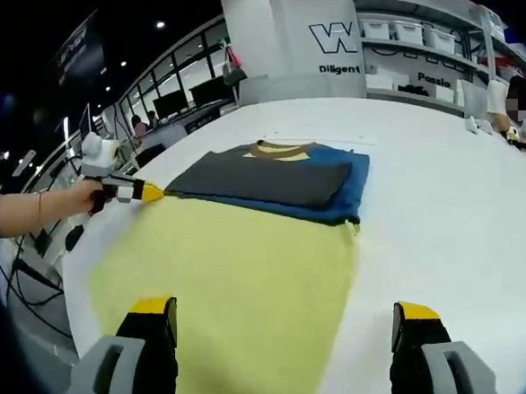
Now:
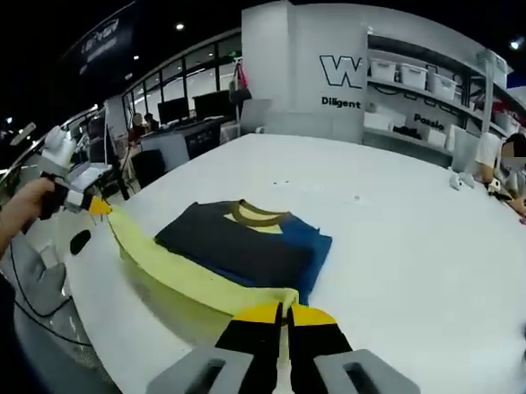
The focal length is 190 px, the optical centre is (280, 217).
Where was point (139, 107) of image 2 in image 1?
[138, 110]
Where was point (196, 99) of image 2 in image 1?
[192, 90]
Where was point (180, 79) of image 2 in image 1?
[174, 75]
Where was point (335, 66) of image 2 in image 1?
[327, 34]
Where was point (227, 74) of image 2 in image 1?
[220, 63]
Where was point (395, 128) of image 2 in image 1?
[400, 87]
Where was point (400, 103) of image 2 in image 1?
[401, 63]
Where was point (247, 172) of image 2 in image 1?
[235, 135]
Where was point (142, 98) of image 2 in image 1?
[139, 101]
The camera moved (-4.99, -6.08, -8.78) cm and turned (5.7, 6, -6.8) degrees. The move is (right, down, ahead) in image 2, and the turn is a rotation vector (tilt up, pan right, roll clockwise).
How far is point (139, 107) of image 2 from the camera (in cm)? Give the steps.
Same point in image 1: (138, 110)
Lens distortion: too large to triangulate
Depth by eye ≈ 386.7 cm
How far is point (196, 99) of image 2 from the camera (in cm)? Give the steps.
Same point in image 1: (192, 90)
Lens distortion: too large to triangulate
Depth by eye ≈ 305.9 cm
